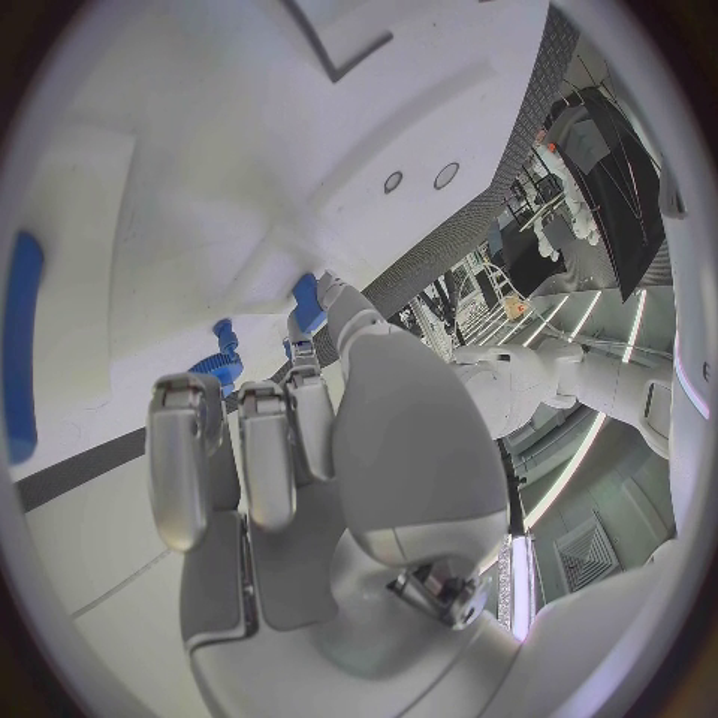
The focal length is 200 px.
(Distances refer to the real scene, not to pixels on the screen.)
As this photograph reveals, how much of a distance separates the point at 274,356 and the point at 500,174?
34.4 centimetres

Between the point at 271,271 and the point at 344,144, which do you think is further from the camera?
the point at 271,271

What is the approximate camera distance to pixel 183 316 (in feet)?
0.286

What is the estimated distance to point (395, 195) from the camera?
108 mm

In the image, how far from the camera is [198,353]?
0.126 meters

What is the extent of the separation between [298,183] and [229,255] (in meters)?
0.041

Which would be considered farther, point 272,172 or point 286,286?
point 286,286

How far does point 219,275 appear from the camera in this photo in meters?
0.086

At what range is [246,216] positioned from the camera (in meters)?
0.069

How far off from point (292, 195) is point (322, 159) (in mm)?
18

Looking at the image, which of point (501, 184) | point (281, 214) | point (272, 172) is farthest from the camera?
point (501, 184)

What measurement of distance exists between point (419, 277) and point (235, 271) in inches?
14.68

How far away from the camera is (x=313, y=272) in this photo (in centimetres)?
13.5

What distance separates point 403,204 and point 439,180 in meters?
0.031

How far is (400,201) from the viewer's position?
0.381 ft

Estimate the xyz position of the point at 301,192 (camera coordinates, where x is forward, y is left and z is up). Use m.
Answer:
(0.075, 0.022, 0.058)

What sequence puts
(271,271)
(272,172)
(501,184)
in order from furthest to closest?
(501,184), (271,271), (272,172)

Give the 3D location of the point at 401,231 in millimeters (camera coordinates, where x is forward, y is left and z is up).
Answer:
(158, -43, 89)

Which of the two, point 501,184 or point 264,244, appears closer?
point 264,244

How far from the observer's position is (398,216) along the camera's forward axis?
13.4 cm

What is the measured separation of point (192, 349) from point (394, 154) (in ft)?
0.515

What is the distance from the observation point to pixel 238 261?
87mm

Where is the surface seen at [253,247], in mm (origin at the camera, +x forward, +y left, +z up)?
(86, 48, 44)
